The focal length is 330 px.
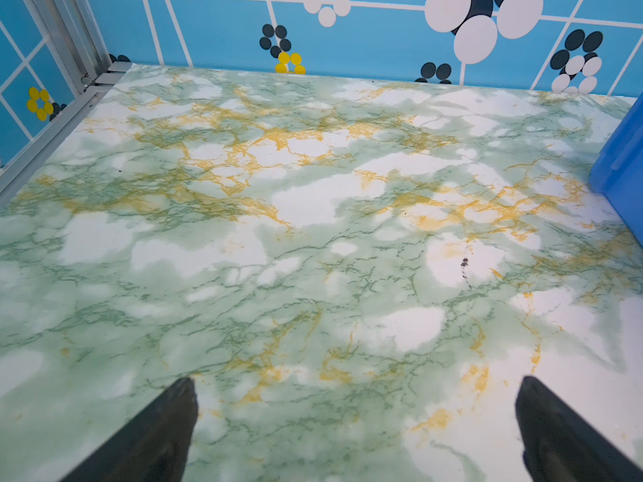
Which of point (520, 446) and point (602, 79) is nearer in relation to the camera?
point (520, 446)

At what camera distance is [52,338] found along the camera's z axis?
7.42 inches

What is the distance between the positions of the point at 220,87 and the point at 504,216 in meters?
0.31

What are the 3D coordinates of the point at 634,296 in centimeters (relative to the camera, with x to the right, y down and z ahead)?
(21.7, 3.6, 21.4)

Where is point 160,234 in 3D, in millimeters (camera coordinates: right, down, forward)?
(-108, -5, 231)

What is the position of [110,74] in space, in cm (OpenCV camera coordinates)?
(-24.7, -18.5, 39.0)

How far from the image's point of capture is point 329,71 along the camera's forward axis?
0.41 m

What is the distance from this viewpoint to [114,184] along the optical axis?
0.848 ft

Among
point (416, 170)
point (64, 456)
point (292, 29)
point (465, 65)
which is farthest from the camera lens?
point (465, 65)

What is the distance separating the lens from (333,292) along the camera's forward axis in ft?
0.69

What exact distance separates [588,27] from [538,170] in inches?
9.83

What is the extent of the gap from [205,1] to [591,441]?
17.79 inches

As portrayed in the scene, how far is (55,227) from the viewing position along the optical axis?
0.760ft

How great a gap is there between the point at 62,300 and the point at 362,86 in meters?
0.33

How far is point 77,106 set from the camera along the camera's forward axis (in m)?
0.35

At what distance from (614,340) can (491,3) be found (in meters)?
0.36

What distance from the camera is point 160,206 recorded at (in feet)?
0.81

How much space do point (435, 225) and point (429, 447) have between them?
13.8 centimetres

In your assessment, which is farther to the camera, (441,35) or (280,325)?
(441,35)

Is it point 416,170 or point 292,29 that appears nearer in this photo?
point 416,170

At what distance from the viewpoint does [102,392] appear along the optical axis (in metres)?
0.17

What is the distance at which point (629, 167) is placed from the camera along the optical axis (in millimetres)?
245

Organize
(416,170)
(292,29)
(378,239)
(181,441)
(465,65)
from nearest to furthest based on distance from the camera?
(181,441)
(378,239)
(416,170)
(292,29)
(465,65)
